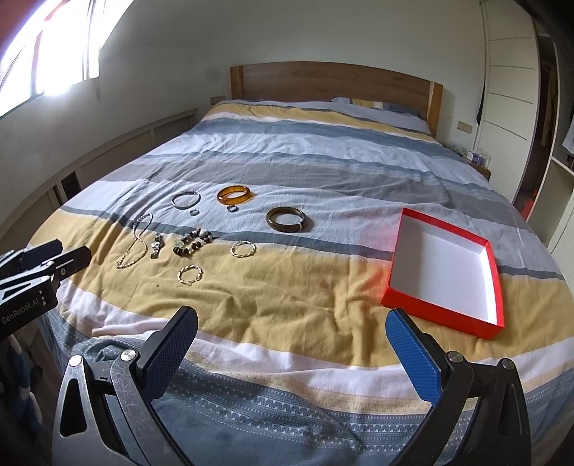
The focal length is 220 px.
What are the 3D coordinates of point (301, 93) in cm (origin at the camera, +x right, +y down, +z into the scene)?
(8.2, -127.5, 154.4)

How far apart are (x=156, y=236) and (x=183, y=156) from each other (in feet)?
1.68

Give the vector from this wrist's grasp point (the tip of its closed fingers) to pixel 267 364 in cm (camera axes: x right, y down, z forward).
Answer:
(-2.7, 8.9, 7.7)

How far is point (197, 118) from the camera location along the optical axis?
188.7 centimetres

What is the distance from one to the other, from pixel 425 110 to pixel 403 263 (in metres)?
1.83

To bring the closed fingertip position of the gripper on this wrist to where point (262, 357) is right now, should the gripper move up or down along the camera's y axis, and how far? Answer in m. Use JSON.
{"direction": "down", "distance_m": 0.084}

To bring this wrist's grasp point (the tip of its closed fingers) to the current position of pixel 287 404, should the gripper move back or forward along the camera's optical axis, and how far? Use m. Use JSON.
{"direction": "forward", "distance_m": 0.030}

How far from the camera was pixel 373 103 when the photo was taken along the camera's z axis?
1.43 meters

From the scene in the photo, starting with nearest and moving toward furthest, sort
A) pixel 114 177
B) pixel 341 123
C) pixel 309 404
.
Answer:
pixel 309 404
pixel 114 177
pixel 341 123

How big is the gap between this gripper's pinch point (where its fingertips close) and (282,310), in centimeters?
13.4

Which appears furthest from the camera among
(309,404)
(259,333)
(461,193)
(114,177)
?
(114,177)

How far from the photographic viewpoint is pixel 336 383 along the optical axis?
18.8 centimetres

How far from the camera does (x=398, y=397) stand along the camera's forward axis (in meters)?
0.17

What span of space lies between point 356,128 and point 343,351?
49.47 inches

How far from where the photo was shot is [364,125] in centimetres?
120.8

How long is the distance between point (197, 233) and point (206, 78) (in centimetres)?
212.0

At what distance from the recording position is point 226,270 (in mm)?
308

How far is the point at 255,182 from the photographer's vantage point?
0.53m

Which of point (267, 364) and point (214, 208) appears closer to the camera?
point (267, 364)

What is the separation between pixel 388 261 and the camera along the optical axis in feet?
1.09

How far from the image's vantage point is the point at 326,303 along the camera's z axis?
27.3 centimetres

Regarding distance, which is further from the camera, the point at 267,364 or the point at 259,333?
the point at 259,333

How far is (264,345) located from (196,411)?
0.11 metres

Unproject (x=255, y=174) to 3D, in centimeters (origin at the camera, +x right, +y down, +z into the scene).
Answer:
(-9.8, -18.7, 56.6)

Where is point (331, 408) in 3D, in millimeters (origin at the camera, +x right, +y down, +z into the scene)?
(38, 159, 169)

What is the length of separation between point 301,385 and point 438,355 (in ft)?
0.54
